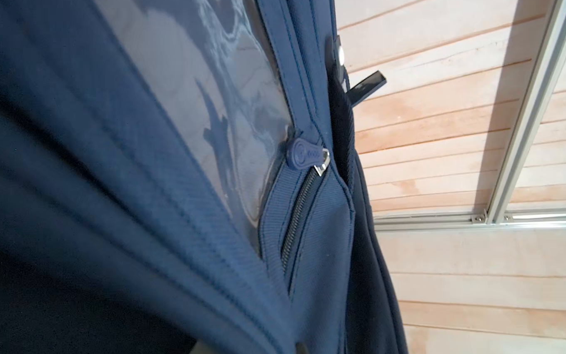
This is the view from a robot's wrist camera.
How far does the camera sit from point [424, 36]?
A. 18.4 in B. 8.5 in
A

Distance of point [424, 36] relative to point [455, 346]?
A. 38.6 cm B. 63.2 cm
B

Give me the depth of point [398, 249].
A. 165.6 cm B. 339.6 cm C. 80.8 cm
C

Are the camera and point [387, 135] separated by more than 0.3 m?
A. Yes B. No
A

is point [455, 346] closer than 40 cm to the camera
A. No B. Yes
A

